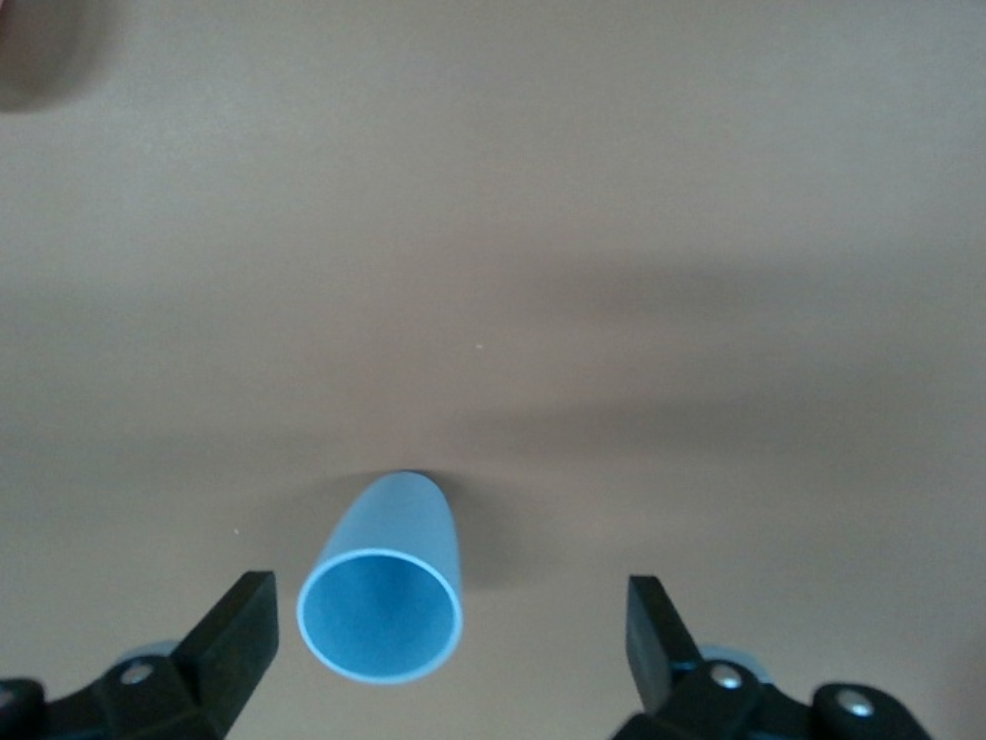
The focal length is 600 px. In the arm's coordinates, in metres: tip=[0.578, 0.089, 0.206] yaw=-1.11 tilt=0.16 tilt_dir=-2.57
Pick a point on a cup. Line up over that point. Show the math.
Cup: at (381, 592)
Spot straight below the gripper: (468, 378)
Offset right in the image ≈ -0.053 m
Offset up in the image ≈ -0.113 m
Image right, in the arm's axes = (cos(yaw), sin(yaw)) = (cos(-1.11), sin(-1.11)) = (0.445, -0.896)
Image up, in the arm's axes = (-sin(yaw), cos(yaw)) = (0.896, 0.445)
Move = offset right × image right + offset up × image up = -0.053 × (0.445, -0.896) + (-0.113) × (0.896, 0.445) = (-0.125, -0.003) m
Target = tip + move = (0.578, 0.089) + (-0.125, -0.003) = (0.453, 0.086) m
Distance to move = √((-0.125)² + (-0.003)²) = 0.125 m
Lined up before moving (within 0.02 m)? 0.125 ≥ 0.02, so no
